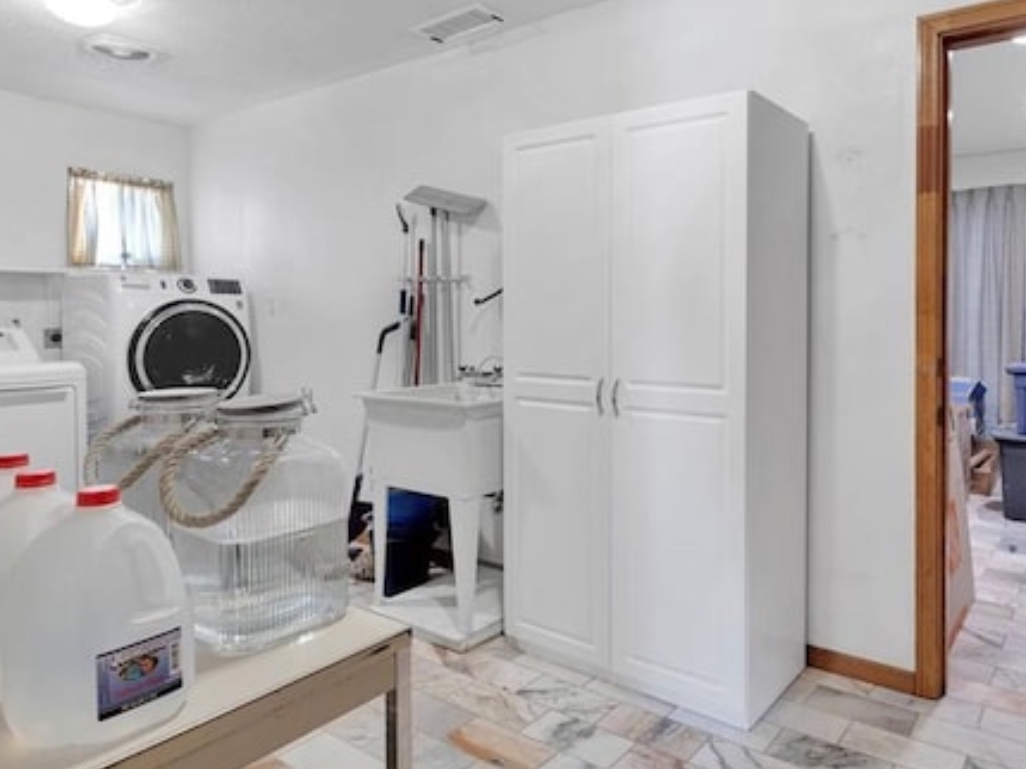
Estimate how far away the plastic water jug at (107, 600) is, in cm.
71.5
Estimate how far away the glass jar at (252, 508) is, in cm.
101.9
